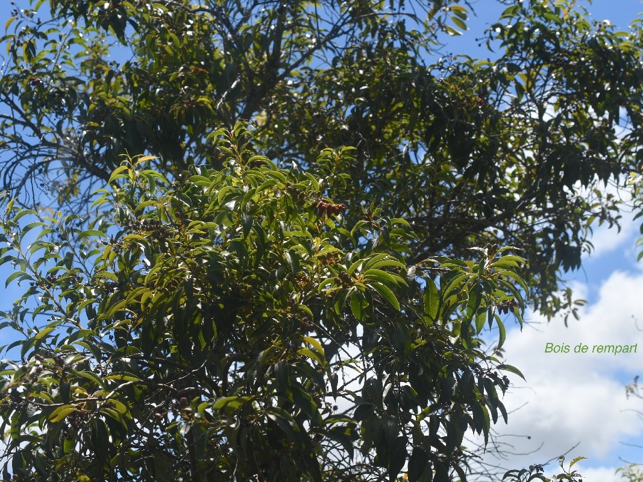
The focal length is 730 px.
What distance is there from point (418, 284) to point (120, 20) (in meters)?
2.54

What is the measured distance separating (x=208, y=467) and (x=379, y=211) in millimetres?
1123

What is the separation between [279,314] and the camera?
234 cm

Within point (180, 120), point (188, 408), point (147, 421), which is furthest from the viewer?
point (180, 120)

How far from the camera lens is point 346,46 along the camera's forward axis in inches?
197

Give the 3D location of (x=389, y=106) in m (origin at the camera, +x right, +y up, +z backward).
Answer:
(0.43, 0.85, -4.68)

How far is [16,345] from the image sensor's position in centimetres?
258

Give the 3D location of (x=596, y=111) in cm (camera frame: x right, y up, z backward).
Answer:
(179, 85, -480)

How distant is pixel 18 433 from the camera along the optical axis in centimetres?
221

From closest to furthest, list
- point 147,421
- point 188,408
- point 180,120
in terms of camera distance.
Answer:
point 188,408 < point 147,421 < point 180,120

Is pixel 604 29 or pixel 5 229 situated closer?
pixel 5 229

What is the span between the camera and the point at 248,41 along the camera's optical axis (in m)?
4.48

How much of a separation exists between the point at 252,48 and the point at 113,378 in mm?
3316

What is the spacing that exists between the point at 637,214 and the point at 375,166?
6.16 ft

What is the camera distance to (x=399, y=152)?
4878mm

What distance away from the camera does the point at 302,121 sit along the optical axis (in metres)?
4.99

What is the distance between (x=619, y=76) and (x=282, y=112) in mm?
2234

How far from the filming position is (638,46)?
493 cm

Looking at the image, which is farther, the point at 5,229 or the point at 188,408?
the point at 5,229

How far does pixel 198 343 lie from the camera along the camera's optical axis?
2.54 meters

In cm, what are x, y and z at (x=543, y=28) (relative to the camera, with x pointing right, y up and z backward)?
(145, 139, -480)

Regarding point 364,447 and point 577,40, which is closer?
point 364,447

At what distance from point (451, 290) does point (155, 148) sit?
98.5 inches
